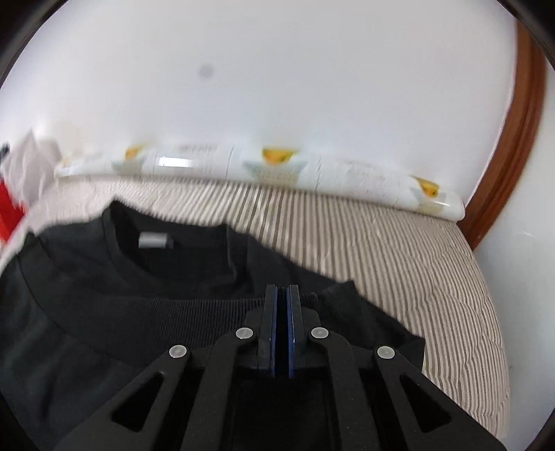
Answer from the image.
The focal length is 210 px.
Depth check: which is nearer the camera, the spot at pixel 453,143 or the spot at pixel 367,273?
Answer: The spot at pixel 367,273, by the look of it.
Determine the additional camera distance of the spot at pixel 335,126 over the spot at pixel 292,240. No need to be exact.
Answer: 0.05m.
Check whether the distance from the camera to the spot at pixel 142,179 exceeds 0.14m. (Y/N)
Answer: Y
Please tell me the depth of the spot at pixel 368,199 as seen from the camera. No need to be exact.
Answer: Maybe 0.30m.
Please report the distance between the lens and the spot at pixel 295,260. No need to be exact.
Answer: Looks like 0.22m.
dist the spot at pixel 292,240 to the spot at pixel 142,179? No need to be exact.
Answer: approx 0.27m
